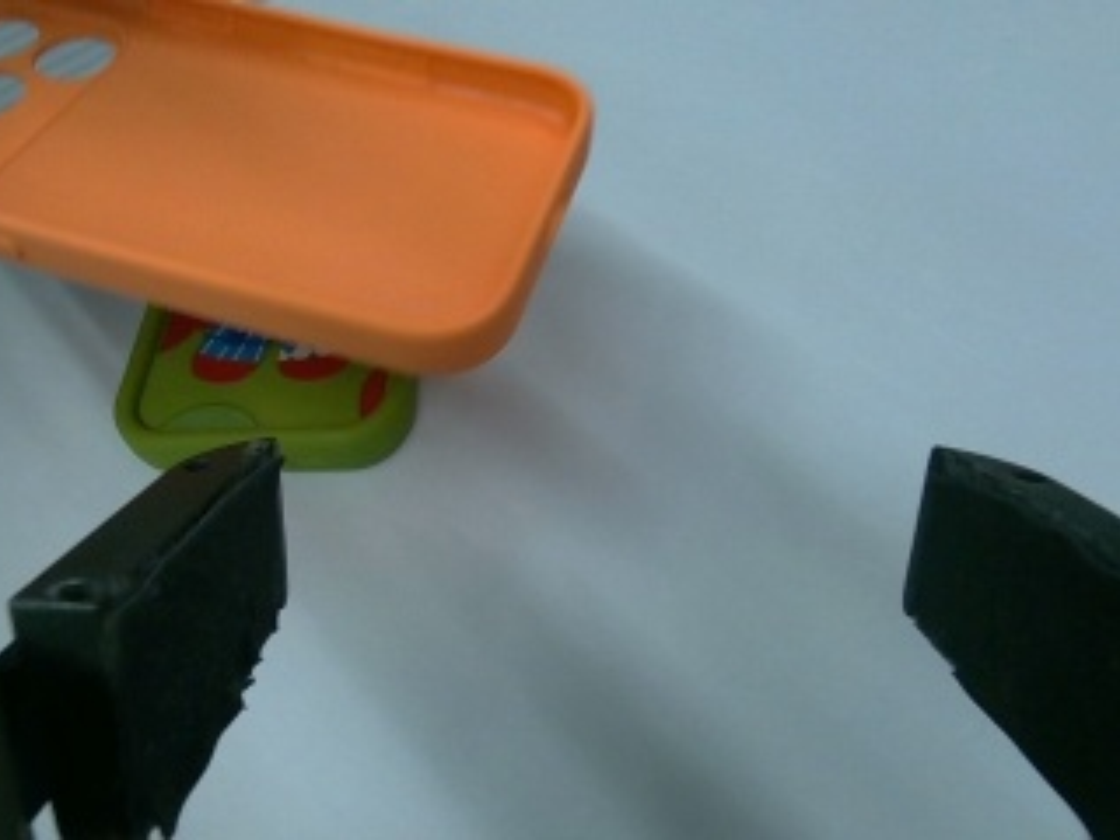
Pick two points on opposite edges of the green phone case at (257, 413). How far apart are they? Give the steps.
Real size ≈ 7.3 cm
Opposite edges: (125, 377), (395, 452)
Size in the image = √((395 - 125)² + (452 - 377)²) = 280 px
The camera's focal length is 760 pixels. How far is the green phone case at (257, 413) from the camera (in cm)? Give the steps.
Depth = focal length · real size / size in the image = 760 · 7.3 / 280 = 19.8 cm
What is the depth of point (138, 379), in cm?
19.6
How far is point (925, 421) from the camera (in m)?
0.186
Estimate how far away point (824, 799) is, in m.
0.146
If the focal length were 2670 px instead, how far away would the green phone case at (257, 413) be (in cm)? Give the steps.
Depth = focal length · real size / size in the image = 2670 · 7.3 / 280 = 69.6 cm
